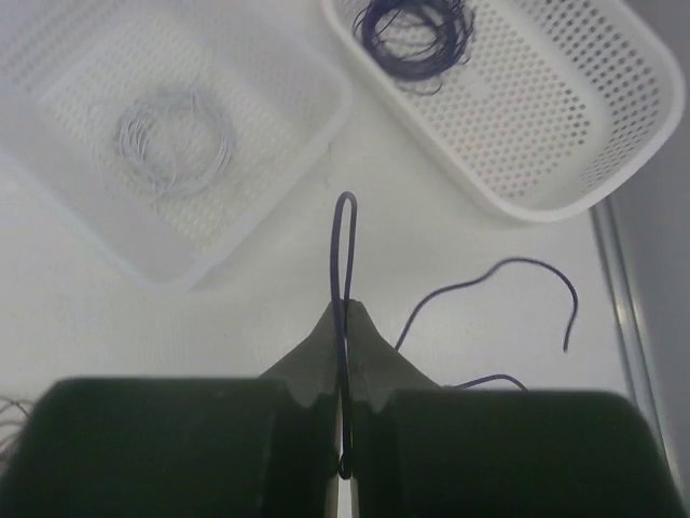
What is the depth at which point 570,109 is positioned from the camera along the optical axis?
1.624 ft

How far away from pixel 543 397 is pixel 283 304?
0.441m

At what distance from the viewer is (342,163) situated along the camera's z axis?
0.482 metres

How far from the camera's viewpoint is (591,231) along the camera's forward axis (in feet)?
1.591

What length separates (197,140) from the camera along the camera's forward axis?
47.8 cm

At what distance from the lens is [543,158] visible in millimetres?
480

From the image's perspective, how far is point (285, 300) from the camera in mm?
463

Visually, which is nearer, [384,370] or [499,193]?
[384,370]

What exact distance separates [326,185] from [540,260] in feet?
0.855

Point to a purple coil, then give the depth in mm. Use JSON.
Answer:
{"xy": [415, 32], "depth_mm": 501}

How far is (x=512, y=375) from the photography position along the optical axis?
0.454 metres

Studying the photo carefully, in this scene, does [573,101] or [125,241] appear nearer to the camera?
[125,241]

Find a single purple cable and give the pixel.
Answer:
(343,243)

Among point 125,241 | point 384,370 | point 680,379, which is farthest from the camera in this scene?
point 680,379

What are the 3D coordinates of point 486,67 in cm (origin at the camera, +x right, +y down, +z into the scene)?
(16.6, -23.1, 49.8)

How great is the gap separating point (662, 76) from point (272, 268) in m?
0.447

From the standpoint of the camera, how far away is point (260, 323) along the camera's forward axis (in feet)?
1.507

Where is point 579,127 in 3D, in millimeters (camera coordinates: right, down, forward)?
(271, -154, 486)

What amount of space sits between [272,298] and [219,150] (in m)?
0.179
